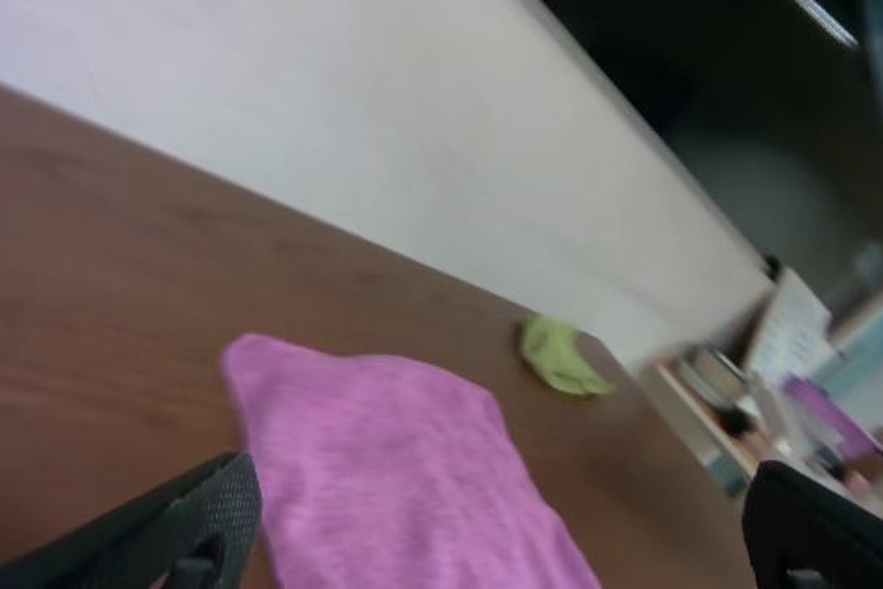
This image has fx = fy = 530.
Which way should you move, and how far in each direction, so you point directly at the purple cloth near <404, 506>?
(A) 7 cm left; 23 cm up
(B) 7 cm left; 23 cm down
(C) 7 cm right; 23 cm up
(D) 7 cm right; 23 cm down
B

